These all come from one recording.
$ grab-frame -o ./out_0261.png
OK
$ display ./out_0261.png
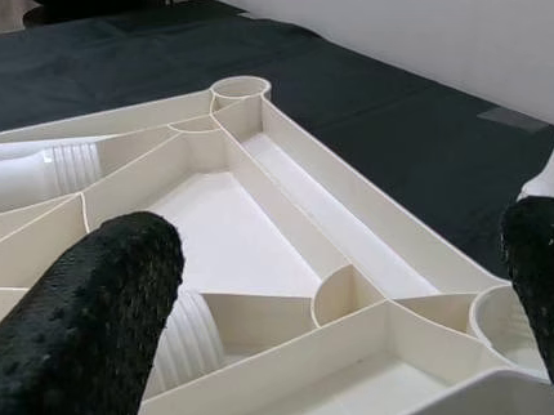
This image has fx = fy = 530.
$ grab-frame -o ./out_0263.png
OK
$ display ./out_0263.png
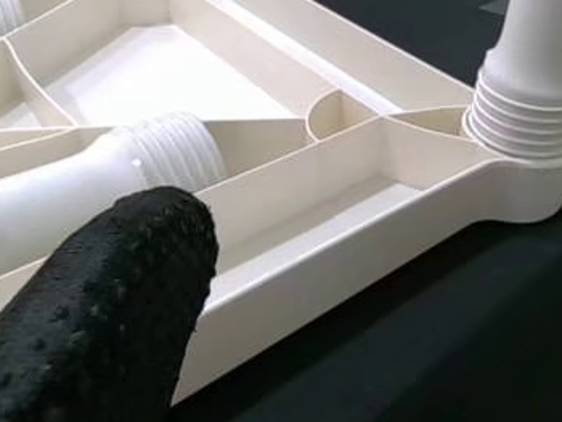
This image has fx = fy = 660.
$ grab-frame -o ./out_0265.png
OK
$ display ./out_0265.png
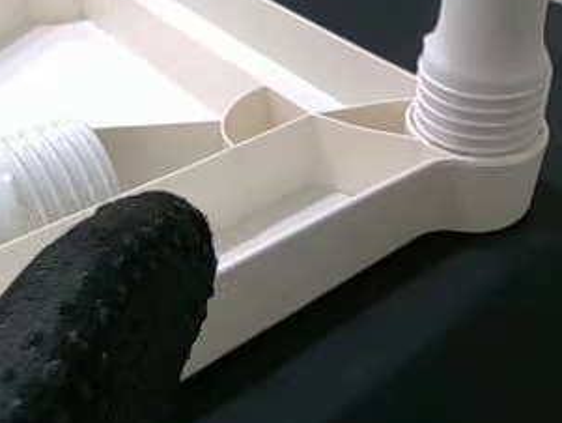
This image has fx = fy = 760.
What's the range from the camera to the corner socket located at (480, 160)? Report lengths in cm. 26.3 centimetres.
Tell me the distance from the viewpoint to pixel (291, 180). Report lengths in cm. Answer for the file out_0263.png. 27.1 centimetres.
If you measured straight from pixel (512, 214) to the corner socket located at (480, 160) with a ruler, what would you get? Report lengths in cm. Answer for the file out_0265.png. 3.1 centimetres.
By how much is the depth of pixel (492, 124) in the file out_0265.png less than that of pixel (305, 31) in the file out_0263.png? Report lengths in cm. 15.3 centimetres.
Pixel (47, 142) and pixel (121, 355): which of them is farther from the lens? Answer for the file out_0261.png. Pixel (47, 142).
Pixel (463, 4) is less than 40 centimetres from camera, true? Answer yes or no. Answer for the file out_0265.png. Yes.
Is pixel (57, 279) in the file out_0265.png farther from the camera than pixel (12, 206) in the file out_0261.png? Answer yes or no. No.
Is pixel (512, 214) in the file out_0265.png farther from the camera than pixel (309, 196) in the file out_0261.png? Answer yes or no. No.
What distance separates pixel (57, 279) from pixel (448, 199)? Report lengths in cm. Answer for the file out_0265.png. 21.1 centimetres.
